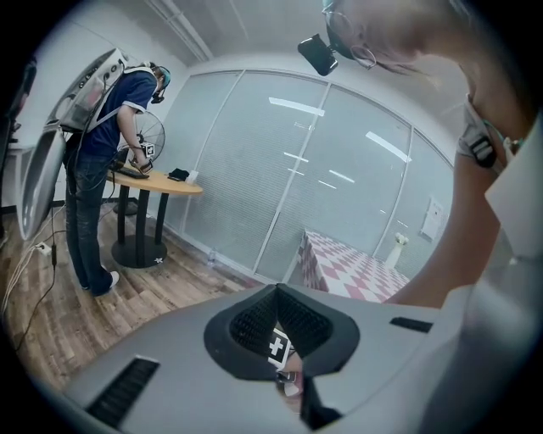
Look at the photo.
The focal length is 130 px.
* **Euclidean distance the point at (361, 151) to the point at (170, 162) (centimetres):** 227
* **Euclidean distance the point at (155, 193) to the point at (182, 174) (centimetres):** 90
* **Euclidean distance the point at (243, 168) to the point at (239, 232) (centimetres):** 66
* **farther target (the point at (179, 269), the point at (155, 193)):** point at (155, 193)
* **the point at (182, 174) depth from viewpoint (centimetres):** 112
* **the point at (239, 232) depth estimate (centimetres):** 131
